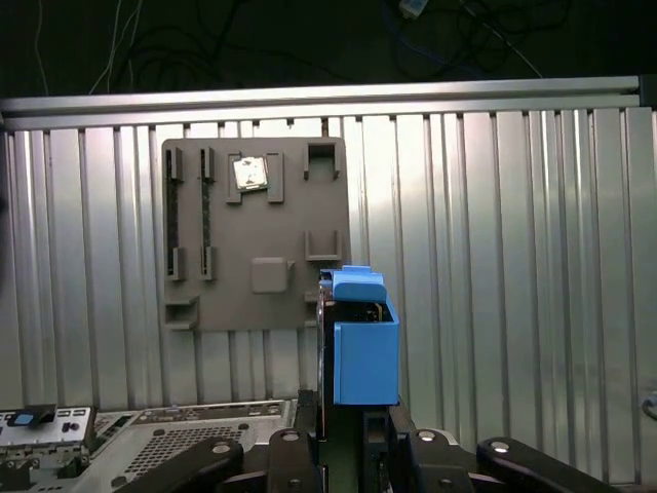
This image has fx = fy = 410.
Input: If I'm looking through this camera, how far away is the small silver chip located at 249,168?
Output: 45 centimetres
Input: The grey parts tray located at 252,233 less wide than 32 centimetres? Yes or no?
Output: yes
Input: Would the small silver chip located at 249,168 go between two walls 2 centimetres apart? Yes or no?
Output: no
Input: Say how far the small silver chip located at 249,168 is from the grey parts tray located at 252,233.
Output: 7 centimetres
